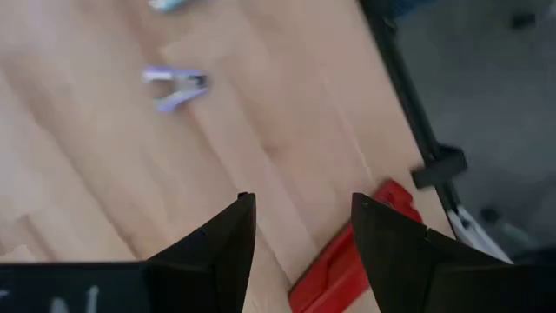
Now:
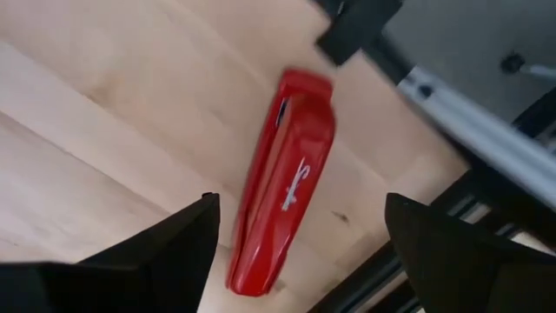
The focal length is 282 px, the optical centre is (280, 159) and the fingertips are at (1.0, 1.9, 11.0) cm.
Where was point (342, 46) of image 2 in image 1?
[426, 180]
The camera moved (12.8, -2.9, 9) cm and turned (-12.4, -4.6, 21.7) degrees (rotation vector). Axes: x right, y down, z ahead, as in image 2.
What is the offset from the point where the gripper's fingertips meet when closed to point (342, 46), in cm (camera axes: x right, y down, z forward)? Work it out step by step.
In image 1: (426, 180)
Lens distortion: small
Corrected for the turn = (426, 180) rotated by (12.4, 4.6, -21.7) degrees = (446, 55)
Parallax in x = 446 − 342 = 104 px
Pixels from centre = 446 − 280 = 166 px
Depth = (focal length × move right − pixels from centre × move ahead) / parallax = (282 × 12.8 − 166 × 9) / 104 = (3609.6 − 1494) / 104 = 2115.6 / 104 = 20.3 cm
Right of the camera = (x − centre x) × depth / focal length = (342 − 280) × 20.3 / 282 = 4.5 cm
Down from the camera = (y − centre y) × depth / focal length = (46 − 159) × 20.3 / 282 = -8.1 cm
Offset = (right, down, depth) − fingertips = (4.5, -8.1, 20.3) − (1.0, 1.9, 11.0) = (3.5, -10.0, 9.3) cm
Is that point where the fingertips would close? no
